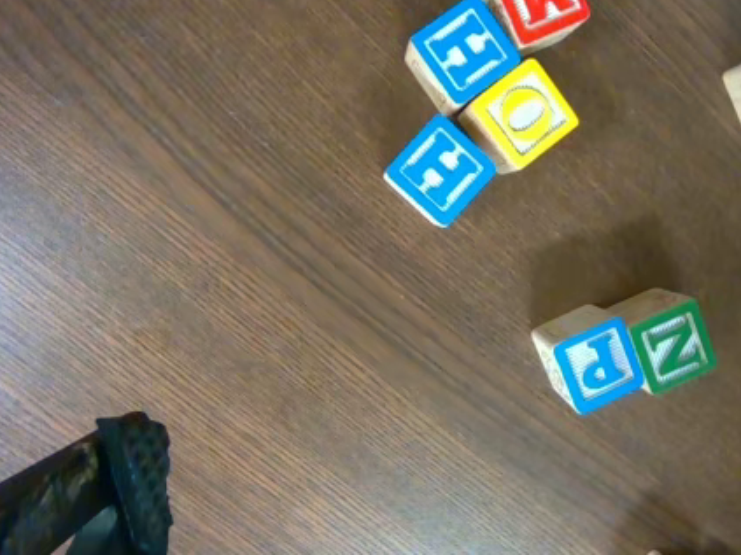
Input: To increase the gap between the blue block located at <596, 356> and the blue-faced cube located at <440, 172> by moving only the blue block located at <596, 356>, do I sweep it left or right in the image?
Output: right
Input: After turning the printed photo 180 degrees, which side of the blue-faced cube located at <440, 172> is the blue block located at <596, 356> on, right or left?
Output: left
